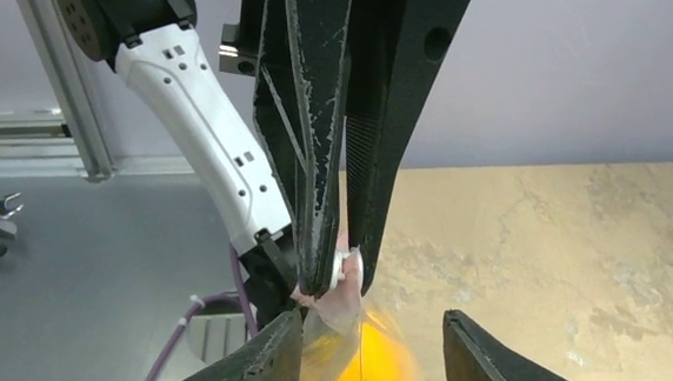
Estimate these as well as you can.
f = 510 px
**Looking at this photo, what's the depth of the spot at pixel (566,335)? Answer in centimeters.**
53.0 cm.

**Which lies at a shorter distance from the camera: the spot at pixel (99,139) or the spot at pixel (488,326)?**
The spot at pixel (488,326).

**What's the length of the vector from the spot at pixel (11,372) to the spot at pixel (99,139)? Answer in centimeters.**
30.6 cm.

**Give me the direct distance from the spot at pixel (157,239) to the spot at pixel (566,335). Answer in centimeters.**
48.6 cm.

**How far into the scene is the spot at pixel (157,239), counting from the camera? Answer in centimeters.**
62.9 cm.

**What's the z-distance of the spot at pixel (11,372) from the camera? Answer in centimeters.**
49.9 cm.

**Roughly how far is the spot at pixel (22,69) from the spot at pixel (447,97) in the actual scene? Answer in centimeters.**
59.5 cm.

